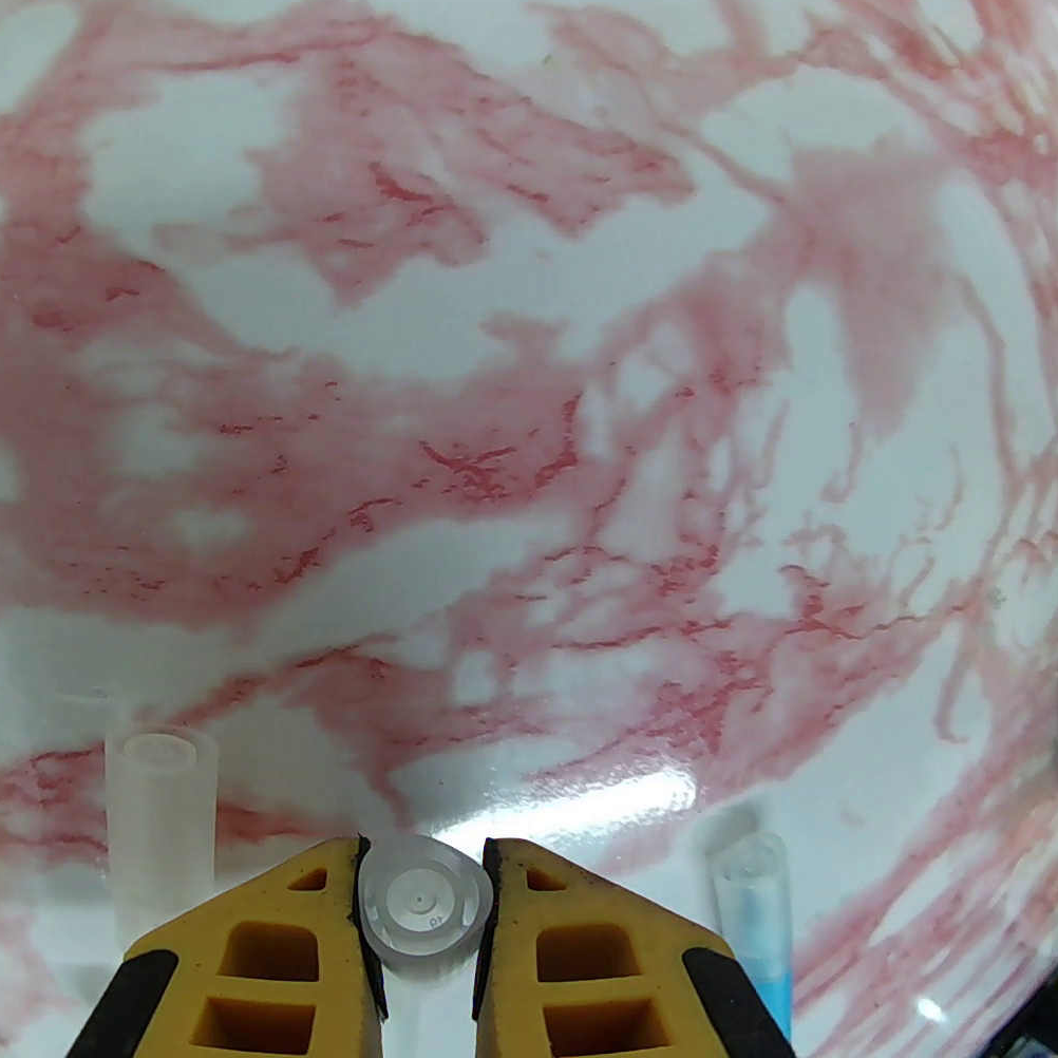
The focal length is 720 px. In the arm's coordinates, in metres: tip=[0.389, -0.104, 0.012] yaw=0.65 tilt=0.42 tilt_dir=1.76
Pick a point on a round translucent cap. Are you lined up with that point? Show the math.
Round translucent cap: at (427, 898)
Where the gripper would land: (388, 851)
Gap right in the image ≈ 0.001 m
Gap up in the image ≈ 0.006 m (measured in the arm's xy plane; from this camera angle, the point appears below the landing spot)
Image right, in the arm's axes = (cos(yaw), sin(yaw)) = (cos(0.65), sin(0.65)) = (0.796, 0.605)
Image up, in the arm's axes = (-sin(yaw), cos(yaw)) = (-0.605, 0.796)
Move = gap right * image right + gap up * image up = 0.001 * (0.796, 0.605) + 0.006 * (-0.605, 0.796) = (-0.003, 0.005) m
Goal = tip + move = (0.389, -0.104) + (-0.003, 0.005) = (0.386, -0.099) m
Distance to move = sqrt((-0.003)^2 + 0.005^2) = 0.006 m
Lined up (within 0.02 m)? 0.006 < 0.02, so yes
